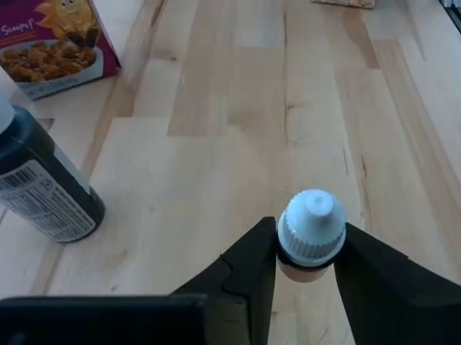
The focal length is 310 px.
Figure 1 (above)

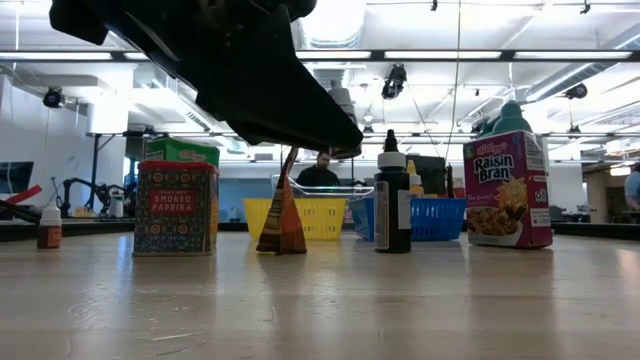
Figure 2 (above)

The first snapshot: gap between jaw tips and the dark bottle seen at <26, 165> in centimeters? 12.1 cm.
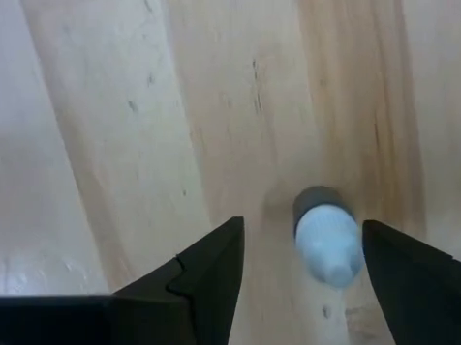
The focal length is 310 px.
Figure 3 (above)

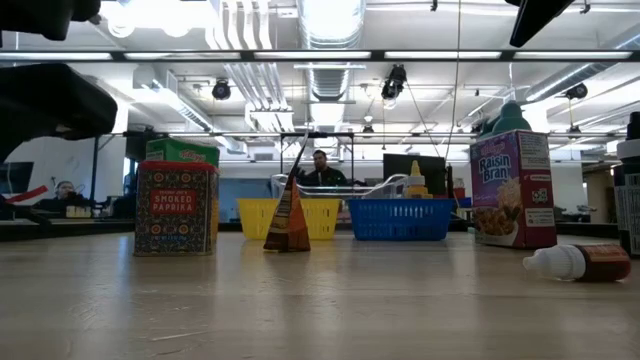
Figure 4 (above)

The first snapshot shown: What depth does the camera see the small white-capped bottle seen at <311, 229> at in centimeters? 7.9 cm.
